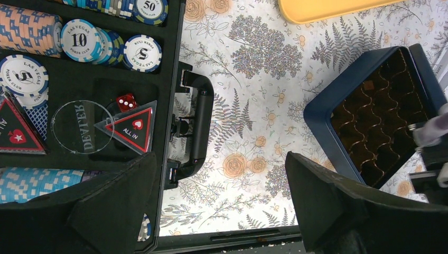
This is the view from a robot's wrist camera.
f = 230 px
1. The case handle near (197, 127) won't move. To reach it, does the poker case near (79, 84) go up or down in the image?
down
2. Which way, left or right, should the case handle near (197, 127) be dragged across the image to reach the box near (320, 114)?
right
3. The poker case near (79, 84) is the destination. Which way should the box near (320, 114) be pushed: left or right?
left
4. The poker case near (79, 84) stays put; to reach it, must the box near (320, 114) move farther from the camera or closer to it?
closer
